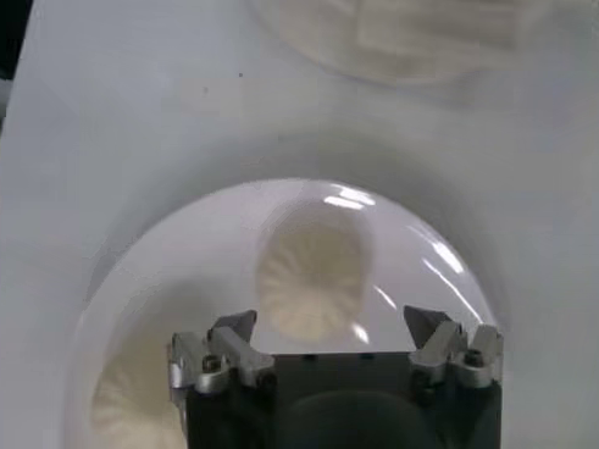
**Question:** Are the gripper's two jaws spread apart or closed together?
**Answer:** Spread apart

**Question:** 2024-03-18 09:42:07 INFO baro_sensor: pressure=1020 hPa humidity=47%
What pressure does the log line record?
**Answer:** 1020 hPa

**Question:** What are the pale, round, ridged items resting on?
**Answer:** They are resting on a shiny white plate.

**Question:** Estimate the distance that separates the pleated bun located at (315, 269) and the spot at (465, 115). Report lengths in cm.
**Answer:** 19.0 cm.

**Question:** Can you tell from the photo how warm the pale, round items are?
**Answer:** No, the photo can't show their temperature.

